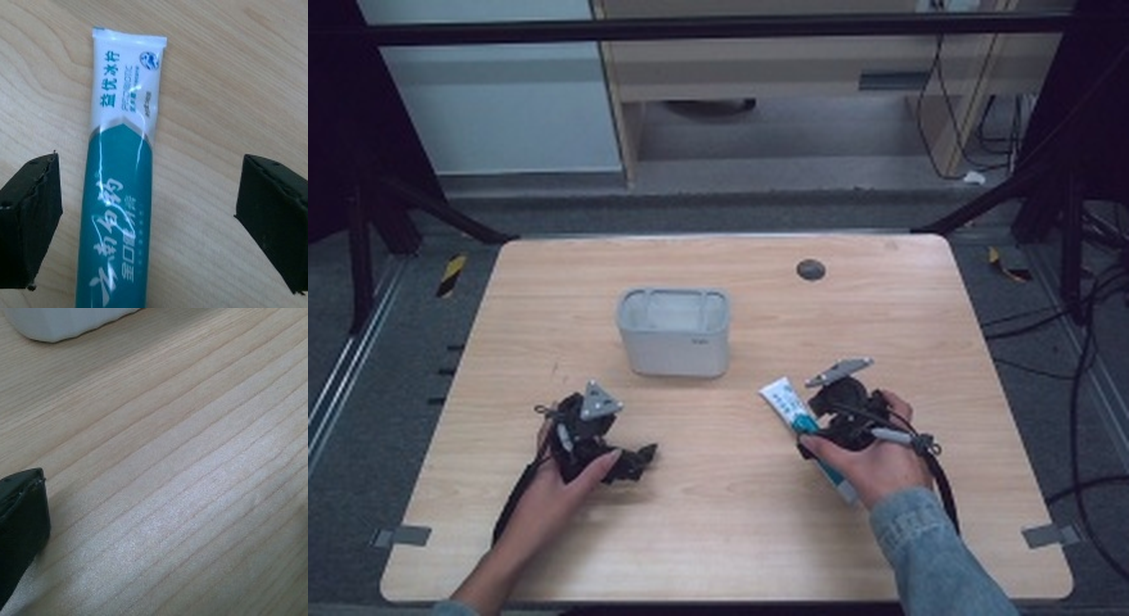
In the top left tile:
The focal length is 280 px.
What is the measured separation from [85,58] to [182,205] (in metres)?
0.107

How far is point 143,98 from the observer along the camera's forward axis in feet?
0.505

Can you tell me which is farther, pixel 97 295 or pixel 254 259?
pixel 254 259

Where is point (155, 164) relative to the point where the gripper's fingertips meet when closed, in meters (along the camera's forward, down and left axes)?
(0.047, -0.002, -0.004)

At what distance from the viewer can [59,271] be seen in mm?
135

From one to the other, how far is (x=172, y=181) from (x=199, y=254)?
41mm

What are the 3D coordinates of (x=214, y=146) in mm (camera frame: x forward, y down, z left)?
(171, -4, -36)

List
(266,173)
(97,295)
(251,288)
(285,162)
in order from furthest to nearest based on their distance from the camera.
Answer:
(285,162)
(251,288)
(97,295)
(266,173)

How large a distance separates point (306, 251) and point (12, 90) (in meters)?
0.158

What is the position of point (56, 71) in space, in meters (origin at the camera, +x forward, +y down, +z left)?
(0.163, -0.050, 0.060)

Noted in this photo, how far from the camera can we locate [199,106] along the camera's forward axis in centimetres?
17.6

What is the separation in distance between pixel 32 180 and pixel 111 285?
64 millimetres

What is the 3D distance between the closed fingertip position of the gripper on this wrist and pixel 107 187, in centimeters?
2.7

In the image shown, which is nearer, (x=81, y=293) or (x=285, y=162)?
(x=81, y=293)

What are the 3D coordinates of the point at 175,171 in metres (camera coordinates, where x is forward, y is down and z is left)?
(0.161, 0.010, -0.012)

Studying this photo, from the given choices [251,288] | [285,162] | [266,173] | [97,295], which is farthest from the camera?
[285,162]

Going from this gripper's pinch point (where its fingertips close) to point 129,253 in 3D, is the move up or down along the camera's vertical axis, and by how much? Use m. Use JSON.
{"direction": "down", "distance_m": 0.036}

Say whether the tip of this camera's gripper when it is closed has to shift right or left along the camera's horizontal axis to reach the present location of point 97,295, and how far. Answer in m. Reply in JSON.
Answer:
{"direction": "left", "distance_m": 0.021}

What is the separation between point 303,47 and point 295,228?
0.573 ft

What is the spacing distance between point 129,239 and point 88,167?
0.040 meters

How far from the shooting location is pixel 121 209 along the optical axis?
128 mm

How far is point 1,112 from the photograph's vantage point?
15.0 cm

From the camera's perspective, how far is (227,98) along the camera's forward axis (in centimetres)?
18.2

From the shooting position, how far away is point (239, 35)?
0.648 feet

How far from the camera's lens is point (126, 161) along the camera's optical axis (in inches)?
5.35

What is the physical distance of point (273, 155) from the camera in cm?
17.7
